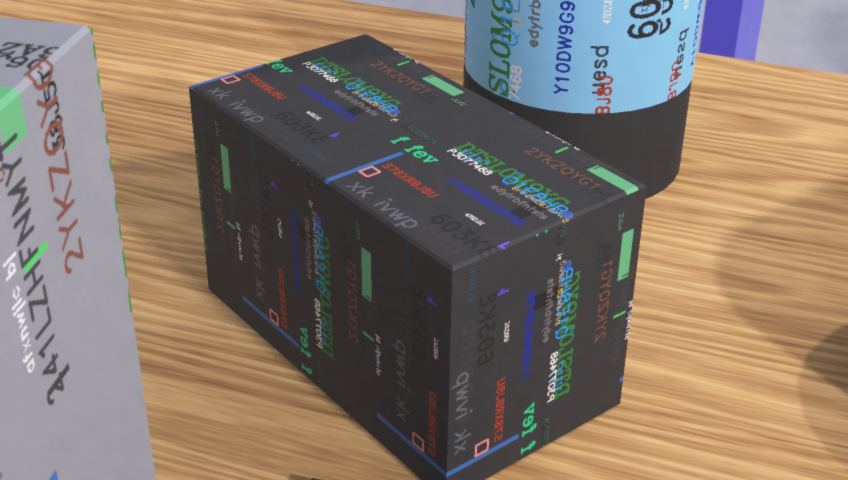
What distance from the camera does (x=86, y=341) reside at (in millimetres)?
203

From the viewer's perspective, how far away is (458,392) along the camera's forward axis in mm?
319

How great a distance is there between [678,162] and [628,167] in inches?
1.36

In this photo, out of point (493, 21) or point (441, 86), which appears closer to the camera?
point (441, 86)

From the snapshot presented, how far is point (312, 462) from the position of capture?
0.35 m

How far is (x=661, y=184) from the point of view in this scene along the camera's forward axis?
478 millimetres

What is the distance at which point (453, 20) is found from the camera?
2.034 ft

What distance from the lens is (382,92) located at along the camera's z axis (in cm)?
37.6

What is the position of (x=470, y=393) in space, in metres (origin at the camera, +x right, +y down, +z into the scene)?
(0.012, 0.040, 0.322)

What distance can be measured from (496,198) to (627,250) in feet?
0.14

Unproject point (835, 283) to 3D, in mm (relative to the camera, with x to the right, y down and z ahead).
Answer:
(141, 15, 428)

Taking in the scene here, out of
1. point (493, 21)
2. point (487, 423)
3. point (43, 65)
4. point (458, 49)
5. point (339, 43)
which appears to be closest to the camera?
point (43, 65)

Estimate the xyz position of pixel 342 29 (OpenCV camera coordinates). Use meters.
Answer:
(-0.040, -0.103, 0.609)

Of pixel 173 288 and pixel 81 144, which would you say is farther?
pixel 173 288

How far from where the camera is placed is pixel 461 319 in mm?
307

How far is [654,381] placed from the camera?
382mm

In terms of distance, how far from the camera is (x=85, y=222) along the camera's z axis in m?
0.20

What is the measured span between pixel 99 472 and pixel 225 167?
0.573 ft

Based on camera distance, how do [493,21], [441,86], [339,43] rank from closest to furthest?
1. [441,86]
2. [339,43]
3. [493,21]

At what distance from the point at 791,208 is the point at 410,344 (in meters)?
0.21

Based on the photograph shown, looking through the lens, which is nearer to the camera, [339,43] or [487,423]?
[487,423]

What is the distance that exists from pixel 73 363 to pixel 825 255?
315 millimetres

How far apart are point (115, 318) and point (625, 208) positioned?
15.9 centimetres
